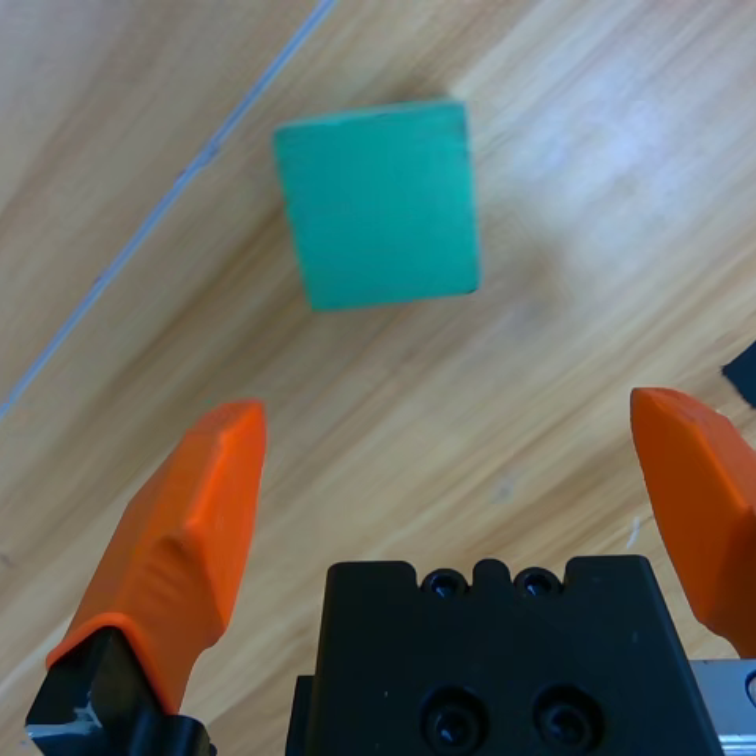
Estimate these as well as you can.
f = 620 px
the teal-green cube at column 375, row 180 width (real) ... 39 millimetres.
the teal-green cube at column 375, row 180 depth value ... 130 millimetres.
